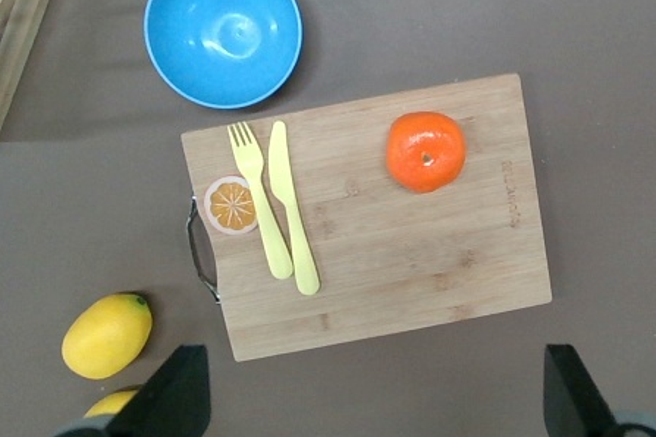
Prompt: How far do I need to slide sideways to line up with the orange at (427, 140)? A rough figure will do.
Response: 2 cm to the right

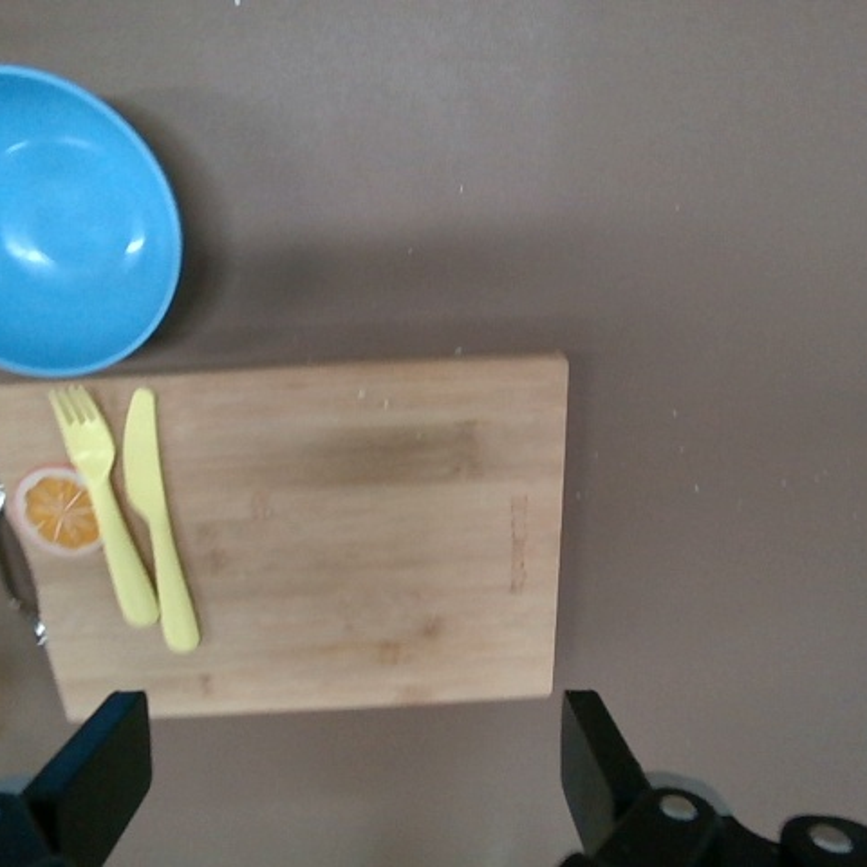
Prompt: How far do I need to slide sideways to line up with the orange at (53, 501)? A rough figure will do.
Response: 19 cm to the left

